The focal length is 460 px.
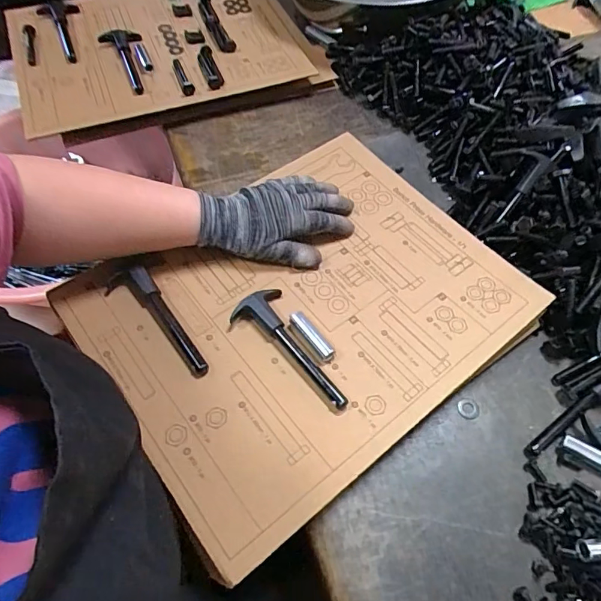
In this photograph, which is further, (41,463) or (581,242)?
(581,242)

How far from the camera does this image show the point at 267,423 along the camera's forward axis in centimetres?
37.6

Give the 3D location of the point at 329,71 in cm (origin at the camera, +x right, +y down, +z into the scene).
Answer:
(4.3, -33.9, 68.3)

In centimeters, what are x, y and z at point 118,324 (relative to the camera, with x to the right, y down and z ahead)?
(-16.5, 2.2, 41.8)

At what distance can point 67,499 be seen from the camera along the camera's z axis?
0.19m

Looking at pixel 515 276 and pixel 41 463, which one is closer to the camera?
pixel 41 463

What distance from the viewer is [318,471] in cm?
35.8

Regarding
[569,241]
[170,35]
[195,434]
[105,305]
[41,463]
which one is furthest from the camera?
[170,35]

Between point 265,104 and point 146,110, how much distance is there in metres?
0.16

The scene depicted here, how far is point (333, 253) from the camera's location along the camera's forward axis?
0.48 meters

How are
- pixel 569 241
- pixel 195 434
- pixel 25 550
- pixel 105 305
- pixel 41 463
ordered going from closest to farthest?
pixel 25 550, pixel 41 463, pixel 195 434, pixel 105 305, pixel 569 241

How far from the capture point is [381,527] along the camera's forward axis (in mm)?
379

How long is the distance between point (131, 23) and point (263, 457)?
0.66 meters

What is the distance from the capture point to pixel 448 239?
1.612 ft

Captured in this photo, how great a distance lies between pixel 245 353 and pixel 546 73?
1.743 ft

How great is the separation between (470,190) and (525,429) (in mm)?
281

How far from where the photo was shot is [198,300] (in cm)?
43.9

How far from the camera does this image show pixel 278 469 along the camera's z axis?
360mm

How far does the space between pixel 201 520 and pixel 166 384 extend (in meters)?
0.11

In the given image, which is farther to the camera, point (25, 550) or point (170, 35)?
point (170, 35)

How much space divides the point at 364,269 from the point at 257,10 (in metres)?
0.51

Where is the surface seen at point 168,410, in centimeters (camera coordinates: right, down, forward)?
(-10.8, 9.1, 38.0)

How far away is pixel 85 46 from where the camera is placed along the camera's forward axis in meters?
0.66
